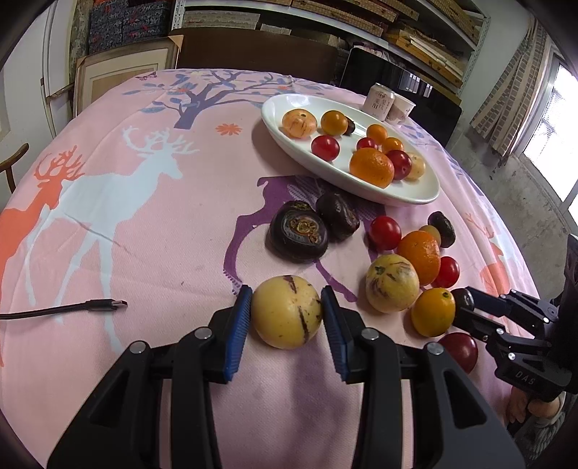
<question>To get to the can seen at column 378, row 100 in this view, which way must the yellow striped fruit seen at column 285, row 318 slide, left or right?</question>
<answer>right</answer>
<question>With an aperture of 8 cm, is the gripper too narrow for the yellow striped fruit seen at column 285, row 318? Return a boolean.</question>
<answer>false</answer>
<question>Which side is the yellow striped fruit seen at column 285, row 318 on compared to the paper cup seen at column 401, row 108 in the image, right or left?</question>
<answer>left</answer>
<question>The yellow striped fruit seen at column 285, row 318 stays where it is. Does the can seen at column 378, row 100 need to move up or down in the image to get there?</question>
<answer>down</answer>
